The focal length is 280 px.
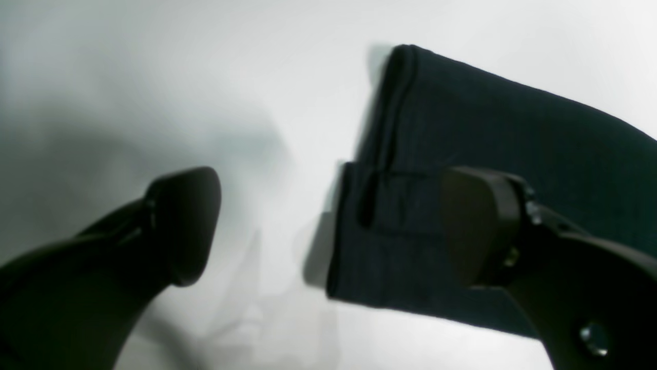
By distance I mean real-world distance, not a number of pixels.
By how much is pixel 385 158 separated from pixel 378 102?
4.6cm

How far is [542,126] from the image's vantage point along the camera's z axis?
0.22 m

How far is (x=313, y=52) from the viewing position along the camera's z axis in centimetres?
22.1

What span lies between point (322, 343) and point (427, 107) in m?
0.19

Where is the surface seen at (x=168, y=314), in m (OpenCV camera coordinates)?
(-0.110, 0.084, 0.185)

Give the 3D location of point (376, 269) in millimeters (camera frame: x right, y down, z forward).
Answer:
(30, 57, 197)

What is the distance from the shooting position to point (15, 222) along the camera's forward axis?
18.4 centimetres

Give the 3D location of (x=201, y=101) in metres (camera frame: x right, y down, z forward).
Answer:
(-0.099, -0.065, 0.208)

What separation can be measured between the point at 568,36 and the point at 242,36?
27.8 centimetres

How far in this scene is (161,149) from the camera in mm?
200

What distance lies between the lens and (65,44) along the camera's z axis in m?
0.21

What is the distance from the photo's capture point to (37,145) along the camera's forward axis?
19.3 cm

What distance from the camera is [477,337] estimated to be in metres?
0.20

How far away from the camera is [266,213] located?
200 millimetres

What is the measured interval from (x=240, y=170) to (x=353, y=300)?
0.400 feet

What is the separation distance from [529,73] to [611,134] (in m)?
0.09

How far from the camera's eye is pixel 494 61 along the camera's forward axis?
0.23 metres

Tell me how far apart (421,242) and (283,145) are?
0.406ft
